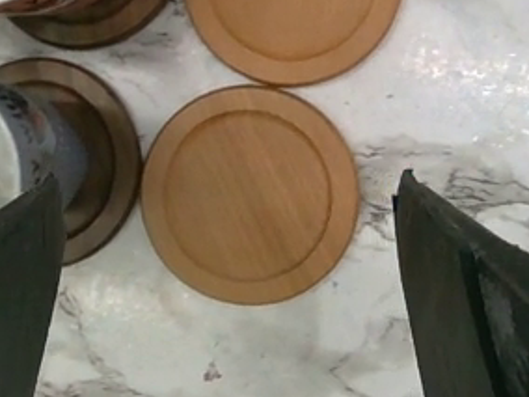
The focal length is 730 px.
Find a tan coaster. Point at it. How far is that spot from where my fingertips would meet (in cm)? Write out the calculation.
Where the fingertips would meet: at (228, 203), depth ≈ 14.9 cm
Tan coaster: at (250, 196), depth ≈ 30.1 cm
Ahead = object depth − fingertip depth = 30.1 − 14.9 = 15.2 cm
Right of the fingertips ≈ 0.3 cm
Down from the fingertips ≈ 1.7 cm
Total distance = √(ahead² + right² + down²) = √(15.2² + 0.3² + 1.7²) = 15.3 cm
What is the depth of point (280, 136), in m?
0.299
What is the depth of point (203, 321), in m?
0.308
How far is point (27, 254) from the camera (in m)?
0.125
